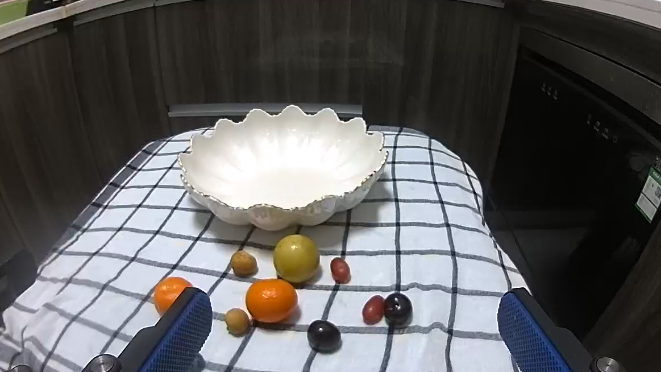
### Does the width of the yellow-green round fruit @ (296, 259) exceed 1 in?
yes

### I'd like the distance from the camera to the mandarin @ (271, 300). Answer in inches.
Roughly 11 in.

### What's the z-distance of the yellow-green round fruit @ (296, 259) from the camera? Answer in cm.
The camera is 33 cm from the yellow-green round fruit @ (296, 259).

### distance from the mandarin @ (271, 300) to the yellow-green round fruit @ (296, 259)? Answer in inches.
2 in

